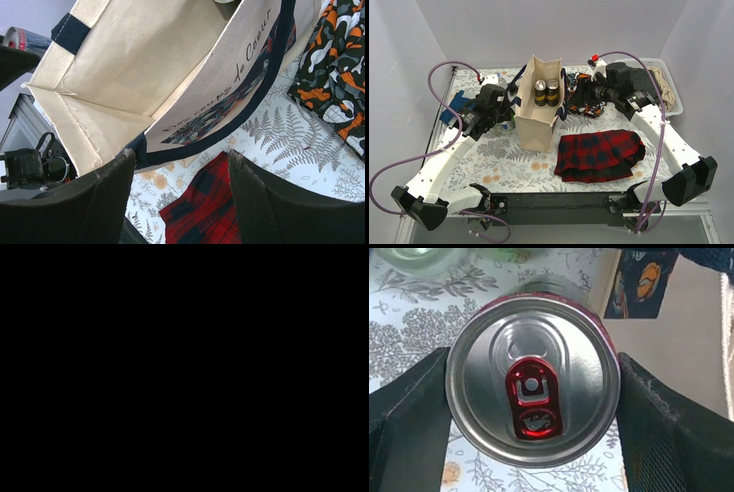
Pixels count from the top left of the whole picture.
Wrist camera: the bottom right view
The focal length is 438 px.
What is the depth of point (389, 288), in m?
0.386
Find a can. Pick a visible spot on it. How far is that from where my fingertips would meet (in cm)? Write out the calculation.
Where the fingertips would meet: pixel (530, 361), depth ~ 14.9 cm
Can: pixel (531, 372), depth ~ 12.4 cm
Ahead = object depth - fingertip depth = 12.4 - 14.9 = -2.5 cm
Right of the fingertips ~ 0.1 cm
Down from the fingertips ~ 0.0 cm
Distance = sqrt(ahead**2 + right**2 + down**2) = sqrt((-2.5)**2 + 0.1**2 + 0.0**2) = 2.5 cm
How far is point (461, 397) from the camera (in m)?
0.128
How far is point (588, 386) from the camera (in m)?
0.125
